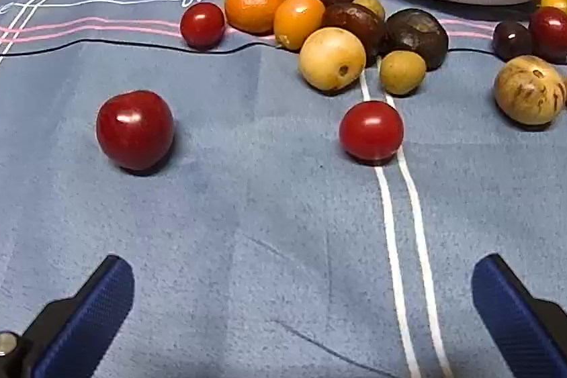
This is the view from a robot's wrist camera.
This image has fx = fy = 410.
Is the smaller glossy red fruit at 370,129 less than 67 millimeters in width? yes
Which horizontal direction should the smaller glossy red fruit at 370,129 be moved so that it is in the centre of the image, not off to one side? left
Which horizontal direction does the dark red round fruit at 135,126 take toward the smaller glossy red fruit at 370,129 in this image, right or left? right
